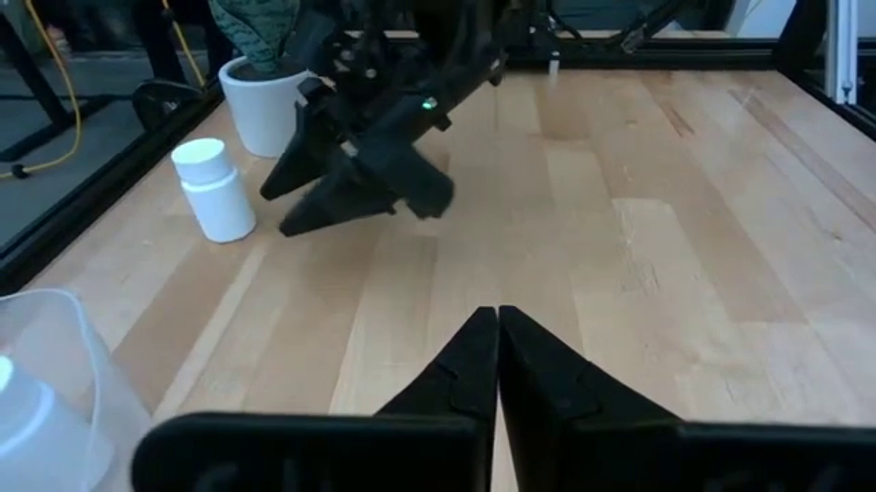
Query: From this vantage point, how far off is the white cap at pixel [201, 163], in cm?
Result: 29.8 cm
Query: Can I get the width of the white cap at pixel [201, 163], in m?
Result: 0.034 m
